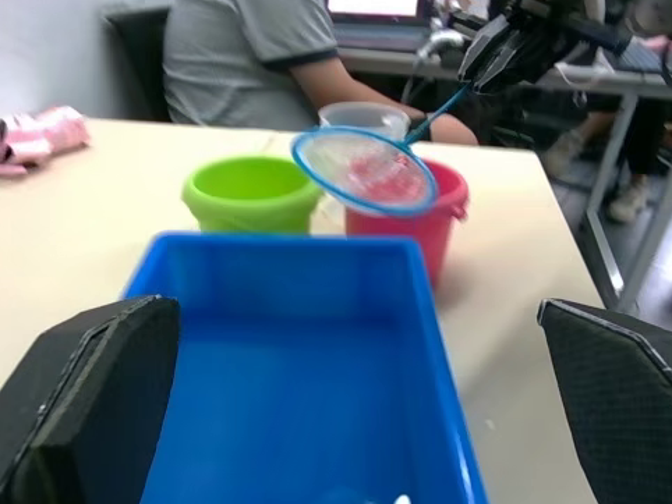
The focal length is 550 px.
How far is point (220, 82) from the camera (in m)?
1.01
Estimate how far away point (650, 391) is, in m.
0.07
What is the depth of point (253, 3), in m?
0.95
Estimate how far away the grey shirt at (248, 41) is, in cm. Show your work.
True size: about 31.5 cm
Edges: (166, 41), (335, 41)
Apparent size = 335 - 166 = 169 px
Depth = focal length * true size / apparent size = 550 * 31.5 / 169 = 102.5 cm
